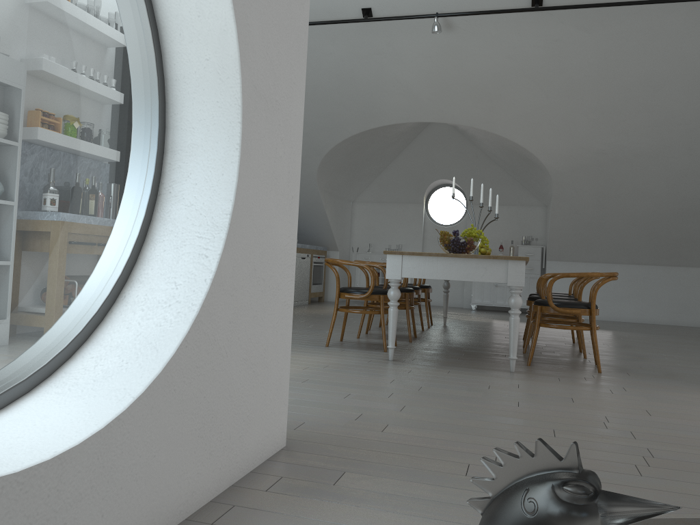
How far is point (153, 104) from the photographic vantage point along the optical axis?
185 cm

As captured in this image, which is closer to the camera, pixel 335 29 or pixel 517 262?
pixel 517 262

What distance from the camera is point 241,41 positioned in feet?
5.84

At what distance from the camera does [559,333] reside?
7157 mm

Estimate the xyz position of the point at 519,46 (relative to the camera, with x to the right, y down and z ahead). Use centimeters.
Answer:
(196, -228, 701)

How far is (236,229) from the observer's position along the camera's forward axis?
180 centimetres

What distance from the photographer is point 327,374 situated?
3750mm

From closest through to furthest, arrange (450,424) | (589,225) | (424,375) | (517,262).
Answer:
1. (450,424)
2. (424,375)
3. (517,262)
4. (589,225)

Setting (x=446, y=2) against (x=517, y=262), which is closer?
(x=517, y=262)

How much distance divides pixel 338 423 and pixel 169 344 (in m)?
1.27

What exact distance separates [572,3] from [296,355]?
483 cm

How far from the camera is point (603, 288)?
9.65 m

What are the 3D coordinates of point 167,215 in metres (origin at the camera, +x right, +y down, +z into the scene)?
(-0.55, -0.09, 1.82)

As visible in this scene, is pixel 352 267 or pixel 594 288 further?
pixel 352 267

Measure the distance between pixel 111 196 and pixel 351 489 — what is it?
3523 cm

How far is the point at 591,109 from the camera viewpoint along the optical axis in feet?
24.5

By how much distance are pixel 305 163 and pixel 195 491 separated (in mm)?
7889

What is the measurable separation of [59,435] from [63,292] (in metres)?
35.5

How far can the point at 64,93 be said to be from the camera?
109 ft

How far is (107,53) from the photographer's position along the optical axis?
109 feet

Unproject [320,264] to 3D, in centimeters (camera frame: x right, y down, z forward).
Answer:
(-50, 34, 1035)

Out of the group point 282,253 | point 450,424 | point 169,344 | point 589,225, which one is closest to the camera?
point 169,344

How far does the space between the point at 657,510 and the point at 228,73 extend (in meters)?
1.51
